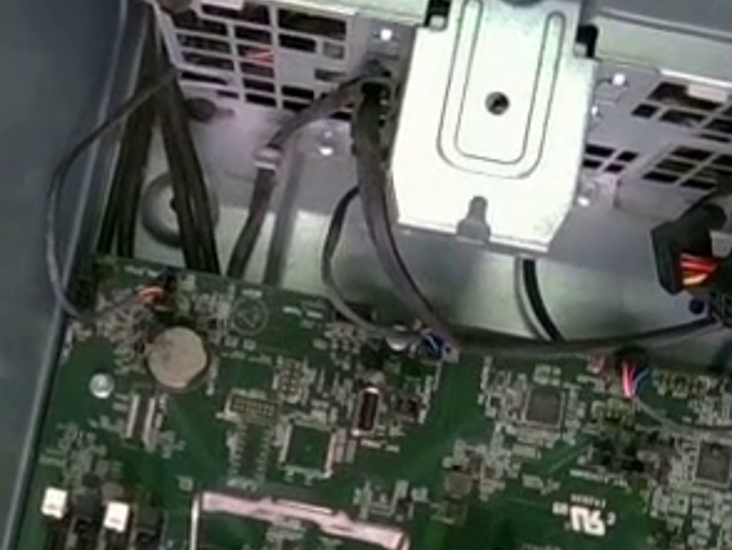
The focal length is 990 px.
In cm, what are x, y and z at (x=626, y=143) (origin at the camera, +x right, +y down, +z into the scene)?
(8.1, -4.0, 32.3)

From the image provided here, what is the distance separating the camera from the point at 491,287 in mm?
350

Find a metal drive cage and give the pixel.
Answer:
[499, 88]

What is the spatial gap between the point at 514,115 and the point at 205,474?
0.497ft

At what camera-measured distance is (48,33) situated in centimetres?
25.4

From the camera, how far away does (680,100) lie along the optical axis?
28.4 cm

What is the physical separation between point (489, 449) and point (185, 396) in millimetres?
103

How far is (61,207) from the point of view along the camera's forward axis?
0.998ft

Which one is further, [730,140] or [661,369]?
[661,369]

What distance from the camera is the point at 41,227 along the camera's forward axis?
288 mm

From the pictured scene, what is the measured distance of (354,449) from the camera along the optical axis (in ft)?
1.066

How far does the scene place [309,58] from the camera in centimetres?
30.1

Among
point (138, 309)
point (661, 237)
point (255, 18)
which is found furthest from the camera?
point (138, 309)

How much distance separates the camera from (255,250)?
350 mm

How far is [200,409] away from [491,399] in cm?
9.7

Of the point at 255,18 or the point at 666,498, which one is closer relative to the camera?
the point at 255,18

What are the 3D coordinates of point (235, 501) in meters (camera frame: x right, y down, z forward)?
(-0.043, 0.075, 0.318)

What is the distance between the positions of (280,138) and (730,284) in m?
0.164

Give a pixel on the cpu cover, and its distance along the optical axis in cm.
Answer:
(300,541), 31.8 cm
